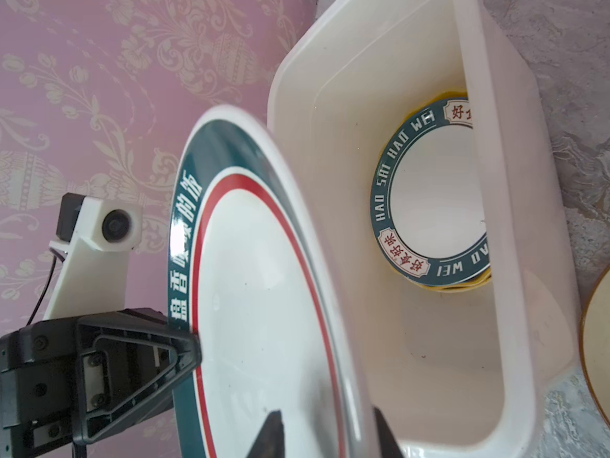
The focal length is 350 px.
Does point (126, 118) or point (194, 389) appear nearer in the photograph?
point (194, 389)

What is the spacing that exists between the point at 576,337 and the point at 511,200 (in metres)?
0.170

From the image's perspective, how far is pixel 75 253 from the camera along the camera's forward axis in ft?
0.763

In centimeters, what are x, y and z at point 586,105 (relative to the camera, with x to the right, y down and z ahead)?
(24.9, -10.2, 29.9)

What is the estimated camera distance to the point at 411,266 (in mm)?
377

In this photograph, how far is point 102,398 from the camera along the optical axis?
210 mm

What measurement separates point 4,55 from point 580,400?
76.3cm

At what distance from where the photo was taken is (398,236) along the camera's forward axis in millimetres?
400

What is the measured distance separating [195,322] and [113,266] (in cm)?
9.0

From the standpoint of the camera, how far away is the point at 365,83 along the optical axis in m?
0.388

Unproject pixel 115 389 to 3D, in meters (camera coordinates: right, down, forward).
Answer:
(-0.110, 0.088, 0.212)

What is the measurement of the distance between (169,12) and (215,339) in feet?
1.976

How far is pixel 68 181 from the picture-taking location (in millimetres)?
573

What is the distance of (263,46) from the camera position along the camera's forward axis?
27.81 inches

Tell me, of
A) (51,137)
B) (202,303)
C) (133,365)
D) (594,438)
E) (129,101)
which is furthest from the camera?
(129,101)

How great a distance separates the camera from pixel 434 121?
0.375 meters

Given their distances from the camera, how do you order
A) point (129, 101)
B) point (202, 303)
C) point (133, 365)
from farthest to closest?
point (129, 101), point (133, 365), point (202, 303)

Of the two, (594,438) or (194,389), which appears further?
(594,438)

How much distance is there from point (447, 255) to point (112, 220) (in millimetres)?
294

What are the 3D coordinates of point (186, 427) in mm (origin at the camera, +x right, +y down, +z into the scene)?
(-68, 108, 210)

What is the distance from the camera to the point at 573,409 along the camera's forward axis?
0.281 metres

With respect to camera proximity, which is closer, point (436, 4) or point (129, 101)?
point (436, 4)

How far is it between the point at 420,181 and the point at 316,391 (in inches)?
12.82
